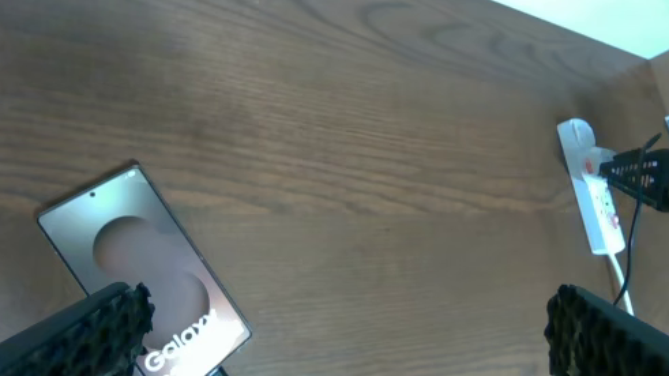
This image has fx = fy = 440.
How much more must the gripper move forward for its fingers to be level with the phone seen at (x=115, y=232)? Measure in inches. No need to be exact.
8 inches or so.
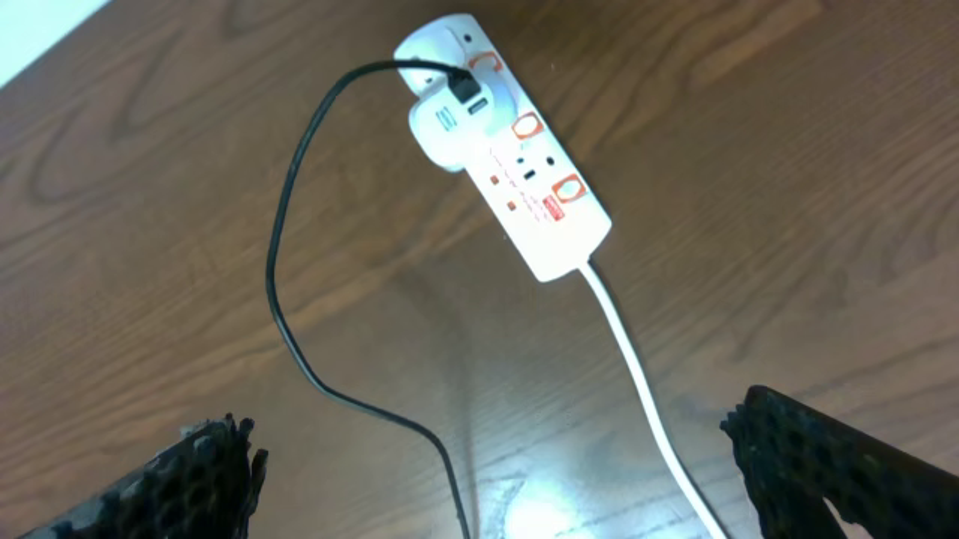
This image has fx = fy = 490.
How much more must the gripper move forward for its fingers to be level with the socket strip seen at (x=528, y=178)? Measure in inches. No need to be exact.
10 inches or so.
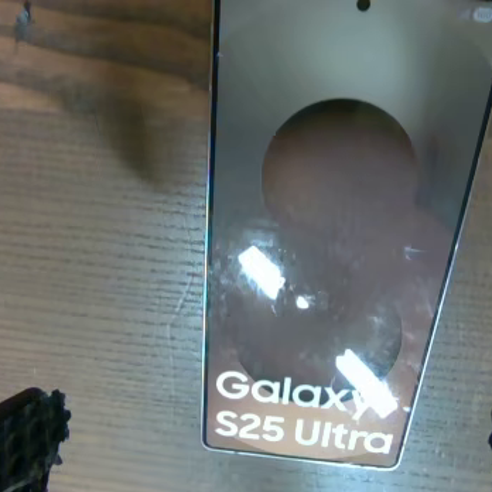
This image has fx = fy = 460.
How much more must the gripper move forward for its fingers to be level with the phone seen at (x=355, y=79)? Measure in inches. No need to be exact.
3 inches or so.
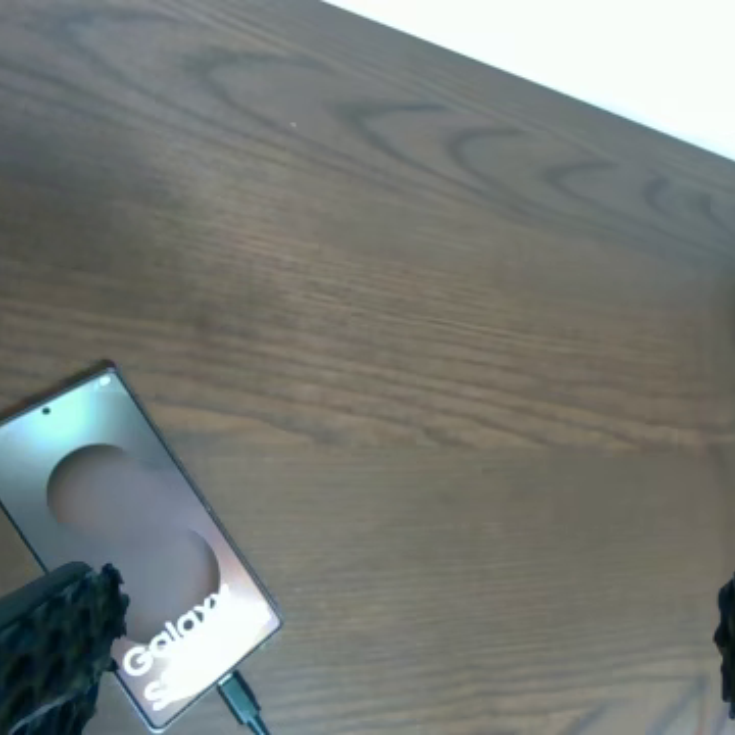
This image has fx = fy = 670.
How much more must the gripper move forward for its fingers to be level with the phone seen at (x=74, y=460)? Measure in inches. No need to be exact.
8 inches or so.
